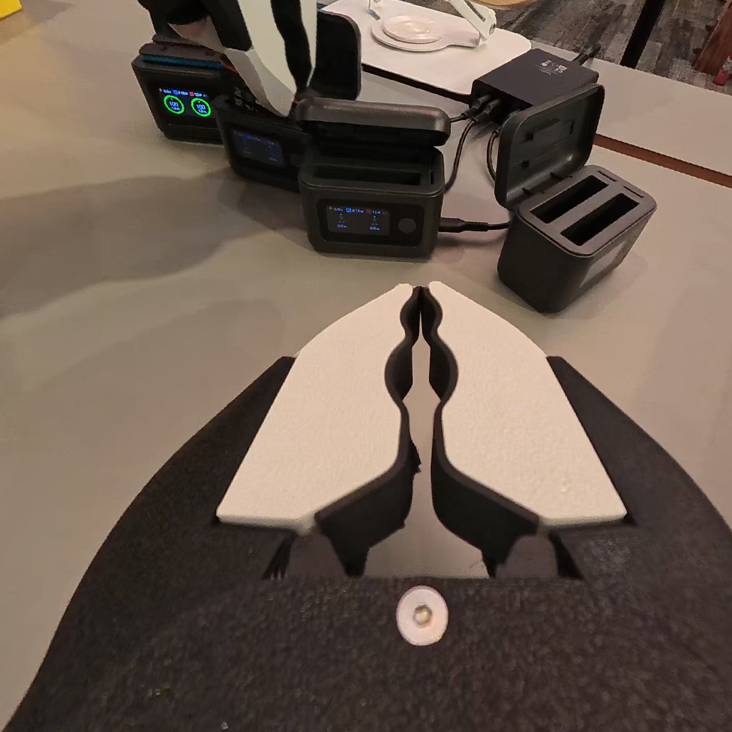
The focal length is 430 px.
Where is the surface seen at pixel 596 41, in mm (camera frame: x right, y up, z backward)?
(1235, 1744, -1941)

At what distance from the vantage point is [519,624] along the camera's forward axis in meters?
0.05

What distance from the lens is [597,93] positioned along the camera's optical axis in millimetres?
193

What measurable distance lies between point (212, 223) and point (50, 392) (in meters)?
0.12

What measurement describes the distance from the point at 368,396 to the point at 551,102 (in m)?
0.18

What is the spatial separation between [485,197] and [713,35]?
2.53 m

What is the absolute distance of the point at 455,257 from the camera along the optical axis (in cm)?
25.0

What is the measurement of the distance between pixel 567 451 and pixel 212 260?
9.10 inches

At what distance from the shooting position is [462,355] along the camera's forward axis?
0.09 meters

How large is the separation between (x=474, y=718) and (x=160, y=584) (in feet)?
0.14

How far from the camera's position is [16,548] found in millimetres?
183

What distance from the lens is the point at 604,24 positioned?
6.765ft

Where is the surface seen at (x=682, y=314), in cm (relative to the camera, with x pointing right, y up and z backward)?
(18.5, 3.0, -22.3)

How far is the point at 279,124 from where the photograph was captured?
24.1cm

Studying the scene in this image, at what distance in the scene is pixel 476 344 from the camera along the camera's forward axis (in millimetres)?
97

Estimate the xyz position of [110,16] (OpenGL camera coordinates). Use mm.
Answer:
(-249, 350, -422)

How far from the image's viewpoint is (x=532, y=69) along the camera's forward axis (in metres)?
0.33

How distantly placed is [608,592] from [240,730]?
42 mm
